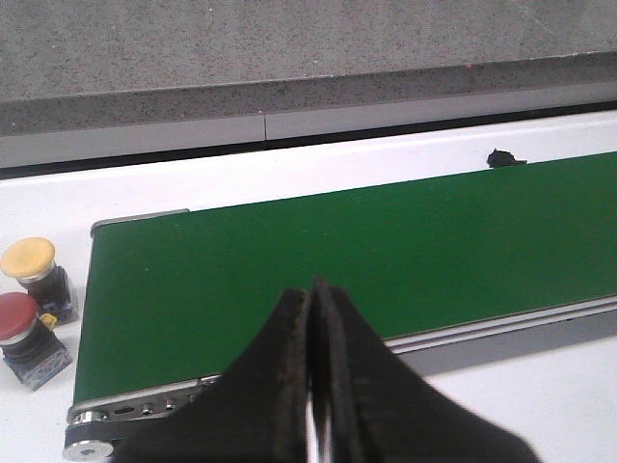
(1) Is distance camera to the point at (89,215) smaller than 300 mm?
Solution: nope
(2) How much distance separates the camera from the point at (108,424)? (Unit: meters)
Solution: Roughly 0.282 m.
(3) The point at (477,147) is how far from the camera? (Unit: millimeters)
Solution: I'd say 584 mm.
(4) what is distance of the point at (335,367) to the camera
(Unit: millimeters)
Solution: It's about 81 mm away.
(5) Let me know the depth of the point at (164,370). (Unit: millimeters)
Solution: Around 303 mm.
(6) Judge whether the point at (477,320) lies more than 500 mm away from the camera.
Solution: nope
